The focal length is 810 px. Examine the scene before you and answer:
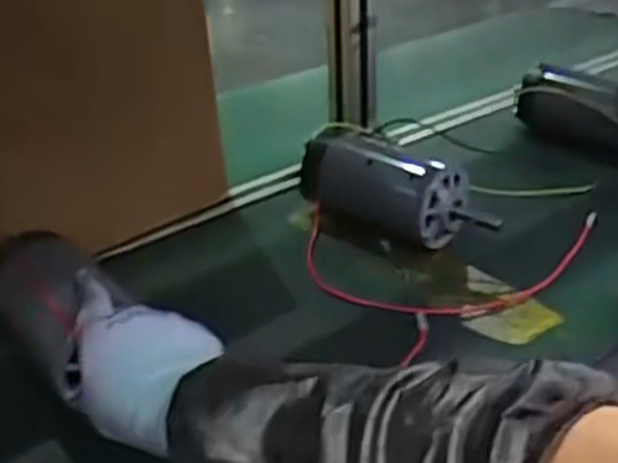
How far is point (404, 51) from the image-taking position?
5.434ft

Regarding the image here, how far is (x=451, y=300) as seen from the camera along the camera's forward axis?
68.3 centimetres

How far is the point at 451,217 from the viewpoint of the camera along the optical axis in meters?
0.74

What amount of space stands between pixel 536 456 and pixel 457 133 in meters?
0.76

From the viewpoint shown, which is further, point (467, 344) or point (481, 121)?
point (481, 121)

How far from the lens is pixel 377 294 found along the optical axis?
69.5 centimetres

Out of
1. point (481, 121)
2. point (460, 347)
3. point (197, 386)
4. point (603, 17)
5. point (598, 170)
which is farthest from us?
point (603, 17)

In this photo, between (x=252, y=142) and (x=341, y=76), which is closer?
(x=341, y=76)

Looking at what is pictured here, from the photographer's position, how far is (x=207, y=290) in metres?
0.74

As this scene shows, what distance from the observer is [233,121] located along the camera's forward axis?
1207 millimetres

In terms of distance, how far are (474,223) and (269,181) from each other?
10.19 inches

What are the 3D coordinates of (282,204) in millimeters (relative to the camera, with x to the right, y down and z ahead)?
(-27, -28, 856)

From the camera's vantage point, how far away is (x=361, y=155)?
79.0 centimetres

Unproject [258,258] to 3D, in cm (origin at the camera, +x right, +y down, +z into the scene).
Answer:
(-4.8, 2.5, 76.9)

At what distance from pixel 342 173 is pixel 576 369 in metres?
0.48

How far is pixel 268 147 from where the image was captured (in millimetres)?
1147

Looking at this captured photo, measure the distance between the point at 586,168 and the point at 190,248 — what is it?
443mm

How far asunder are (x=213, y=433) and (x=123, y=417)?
2.99 inches

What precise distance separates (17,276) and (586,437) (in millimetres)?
479

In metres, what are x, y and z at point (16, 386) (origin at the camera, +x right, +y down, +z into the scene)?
(-0.243, 0.129, 0.681)

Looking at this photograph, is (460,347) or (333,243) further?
(333,243)

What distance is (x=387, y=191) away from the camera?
77.3cm

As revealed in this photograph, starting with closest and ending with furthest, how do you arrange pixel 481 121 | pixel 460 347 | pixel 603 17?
pixel 460 347 → pixel 481 121 → pixel 603 17
